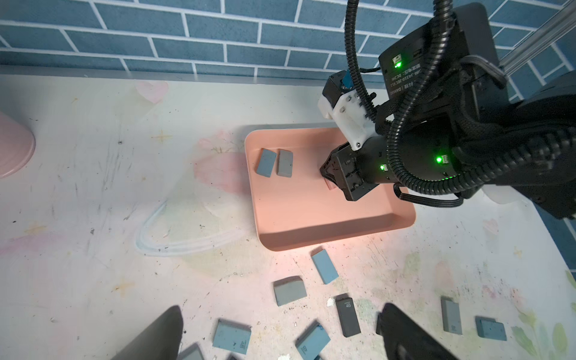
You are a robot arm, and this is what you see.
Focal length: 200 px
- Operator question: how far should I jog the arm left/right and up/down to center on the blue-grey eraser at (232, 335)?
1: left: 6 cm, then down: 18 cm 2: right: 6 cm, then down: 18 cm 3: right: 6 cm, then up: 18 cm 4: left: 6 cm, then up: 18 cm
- 1
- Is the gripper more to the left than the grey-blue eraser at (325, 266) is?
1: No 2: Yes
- 2
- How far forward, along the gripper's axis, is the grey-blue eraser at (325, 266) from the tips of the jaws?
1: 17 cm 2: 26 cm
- 1
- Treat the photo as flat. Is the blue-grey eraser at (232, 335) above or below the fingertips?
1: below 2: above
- 1
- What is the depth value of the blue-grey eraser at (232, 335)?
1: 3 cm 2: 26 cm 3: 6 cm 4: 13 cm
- 2
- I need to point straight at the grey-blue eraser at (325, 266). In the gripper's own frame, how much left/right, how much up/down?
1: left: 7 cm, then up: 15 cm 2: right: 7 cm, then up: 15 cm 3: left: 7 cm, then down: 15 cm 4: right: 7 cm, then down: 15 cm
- 4
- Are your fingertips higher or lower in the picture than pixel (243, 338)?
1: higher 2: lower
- 1
